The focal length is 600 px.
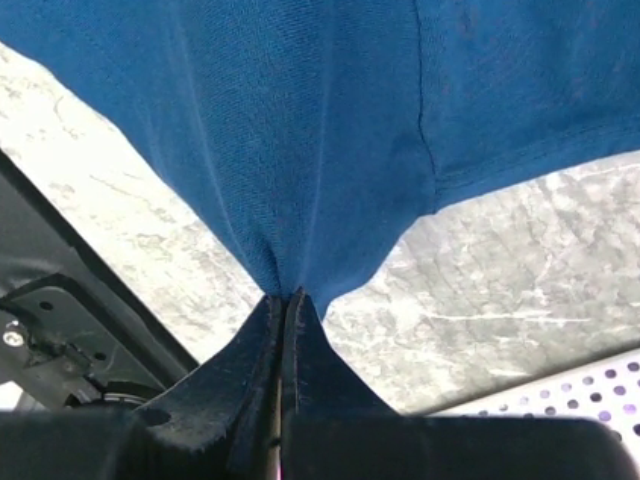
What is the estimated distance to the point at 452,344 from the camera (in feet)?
1.02

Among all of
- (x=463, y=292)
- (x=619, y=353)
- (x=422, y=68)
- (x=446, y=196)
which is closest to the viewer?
(x=422, y=68)

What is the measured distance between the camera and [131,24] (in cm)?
19.5

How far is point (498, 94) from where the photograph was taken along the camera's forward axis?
21.3 cm

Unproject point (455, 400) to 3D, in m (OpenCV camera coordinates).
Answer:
(0.077, 0.092, 0.343)

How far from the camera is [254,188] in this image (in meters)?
0.15

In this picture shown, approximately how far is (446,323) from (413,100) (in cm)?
13.1

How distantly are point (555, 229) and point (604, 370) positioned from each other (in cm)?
9.1

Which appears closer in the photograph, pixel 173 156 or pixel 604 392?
pixel 173 156

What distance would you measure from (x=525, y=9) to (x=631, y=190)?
3.94 inches

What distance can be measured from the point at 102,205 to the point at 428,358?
0.18m

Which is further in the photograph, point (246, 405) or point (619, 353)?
point (619, 353)

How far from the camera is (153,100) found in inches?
8.12

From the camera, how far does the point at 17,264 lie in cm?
26.7

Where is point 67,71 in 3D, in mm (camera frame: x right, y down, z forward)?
(-89, -59, 206)

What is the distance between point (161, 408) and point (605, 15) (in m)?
0.19

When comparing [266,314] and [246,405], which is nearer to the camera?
[246,405]

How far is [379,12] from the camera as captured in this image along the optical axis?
186 millimetres

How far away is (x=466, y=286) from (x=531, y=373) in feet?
0.27

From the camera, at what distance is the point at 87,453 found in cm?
3.2

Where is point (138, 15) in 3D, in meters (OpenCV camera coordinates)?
(-0.059, -0.074, 0.192)

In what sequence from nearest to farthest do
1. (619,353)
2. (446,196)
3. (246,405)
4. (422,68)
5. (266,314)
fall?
1. (246,405)
2. (266,314)
3. (422,68)
4. (446,196)
5. (619,353)

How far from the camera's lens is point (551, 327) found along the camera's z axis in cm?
30.4
